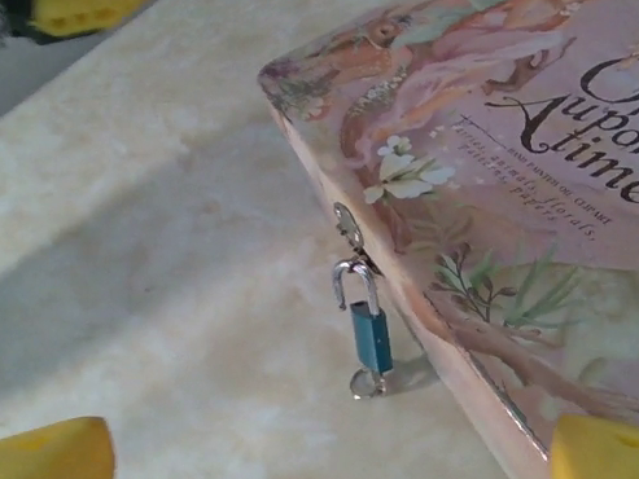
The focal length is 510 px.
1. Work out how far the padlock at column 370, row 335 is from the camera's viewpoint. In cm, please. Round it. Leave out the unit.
21
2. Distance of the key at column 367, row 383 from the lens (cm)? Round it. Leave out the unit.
23
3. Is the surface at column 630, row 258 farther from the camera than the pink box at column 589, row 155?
nope
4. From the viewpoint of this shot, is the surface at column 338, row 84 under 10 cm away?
nope
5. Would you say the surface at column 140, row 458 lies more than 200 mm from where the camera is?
yep
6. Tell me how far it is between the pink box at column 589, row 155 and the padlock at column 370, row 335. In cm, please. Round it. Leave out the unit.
11
